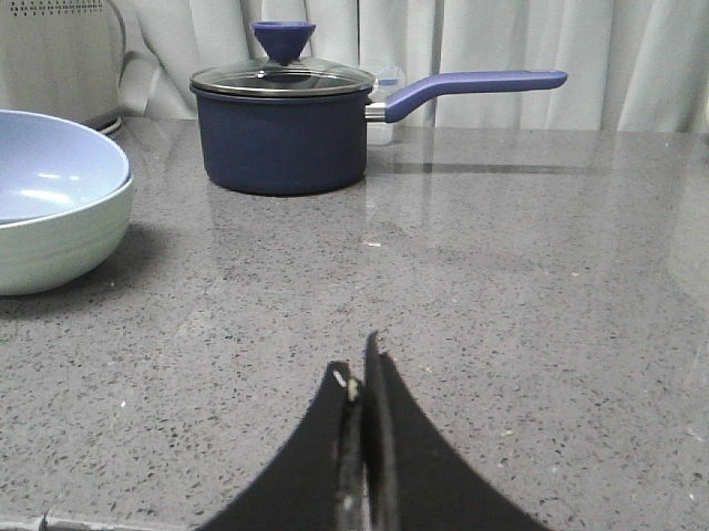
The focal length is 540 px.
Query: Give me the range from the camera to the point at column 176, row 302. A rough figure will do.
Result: That's 12in.
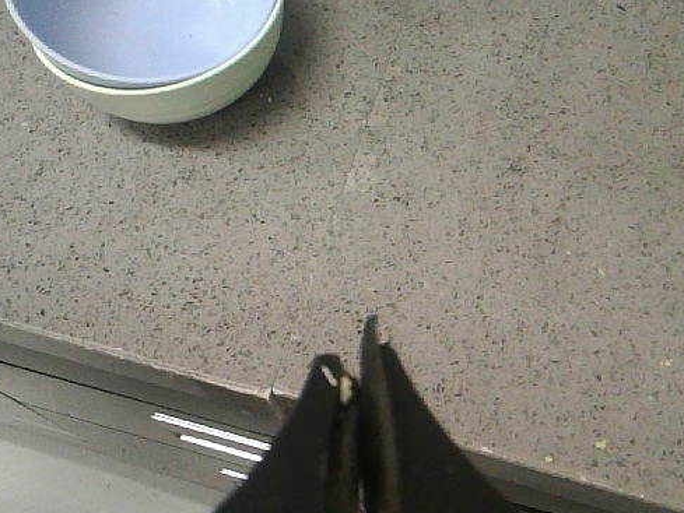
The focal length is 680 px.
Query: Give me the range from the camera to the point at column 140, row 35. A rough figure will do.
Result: That's 15in.
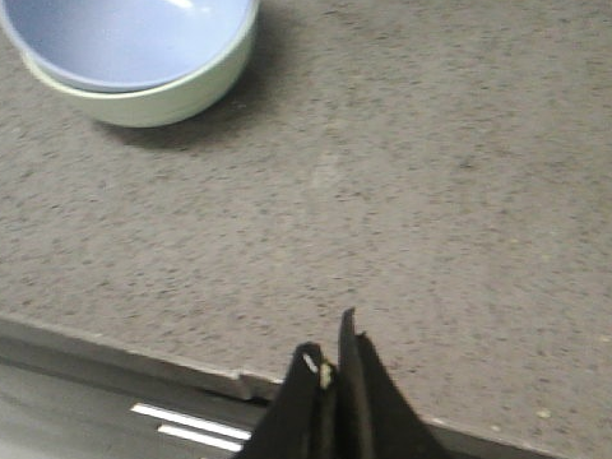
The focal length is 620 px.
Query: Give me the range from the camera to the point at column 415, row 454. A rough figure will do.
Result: That's 3in.
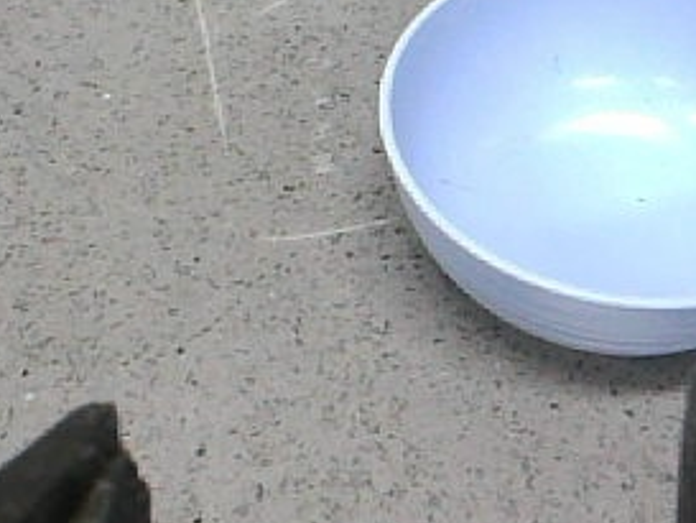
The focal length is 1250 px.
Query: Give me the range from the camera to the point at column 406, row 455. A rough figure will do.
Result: That's 13in.
